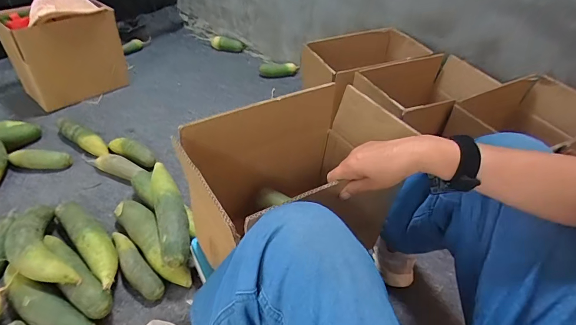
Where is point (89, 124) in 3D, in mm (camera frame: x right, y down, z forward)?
(-637, -121, 1072)

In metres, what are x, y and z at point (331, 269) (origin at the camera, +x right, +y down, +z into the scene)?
(0.038, 0.095, 0.308)

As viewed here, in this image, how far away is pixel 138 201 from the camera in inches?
33.35

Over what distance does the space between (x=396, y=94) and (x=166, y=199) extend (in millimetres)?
717

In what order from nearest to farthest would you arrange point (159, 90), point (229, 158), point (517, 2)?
point (229, 158) → point (517, 2) → point (159, 90)

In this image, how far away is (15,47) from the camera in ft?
3.244

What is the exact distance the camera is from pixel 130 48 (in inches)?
55.61

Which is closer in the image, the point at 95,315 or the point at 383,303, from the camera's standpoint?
the point at 383,303

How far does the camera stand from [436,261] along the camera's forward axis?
83.2cm

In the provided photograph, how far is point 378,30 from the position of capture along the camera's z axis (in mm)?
1072

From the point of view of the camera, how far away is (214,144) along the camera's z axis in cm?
57.2

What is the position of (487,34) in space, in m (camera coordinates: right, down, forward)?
(0.599, -0.386, 1.063)

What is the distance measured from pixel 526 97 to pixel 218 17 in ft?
3.670

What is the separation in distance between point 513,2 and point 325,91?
72.2 centimetres

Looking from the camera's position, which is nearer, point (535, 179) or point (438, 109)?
point (535, 179)

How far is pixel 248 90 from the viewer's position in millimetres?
1268

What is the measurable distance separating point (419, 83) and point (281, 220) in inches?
33.00

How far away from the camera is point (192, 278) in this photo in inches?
28.85

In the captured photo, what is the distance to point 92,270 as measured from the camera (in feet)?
2.267

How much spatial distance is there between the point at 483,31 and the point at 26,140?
4.638 feet

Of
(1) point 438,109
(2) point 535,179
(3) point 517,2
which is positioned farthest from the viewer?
(3) point 517,2

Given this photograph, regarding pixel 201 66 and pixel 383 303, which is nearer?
pixel 383 303

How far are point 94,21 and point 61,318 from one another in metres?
0.869
